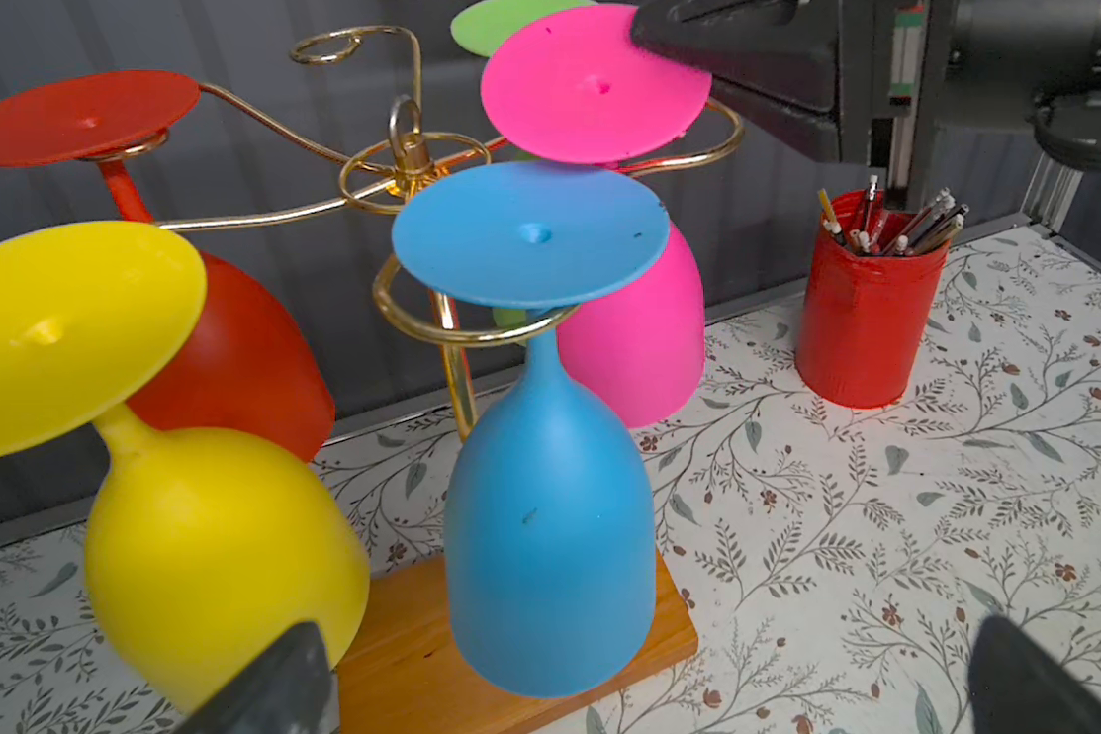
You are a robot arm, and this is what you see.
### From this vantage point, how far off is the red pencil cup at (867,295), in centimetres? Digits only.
53.3

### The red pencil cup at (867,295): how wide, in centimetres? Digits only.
9.9

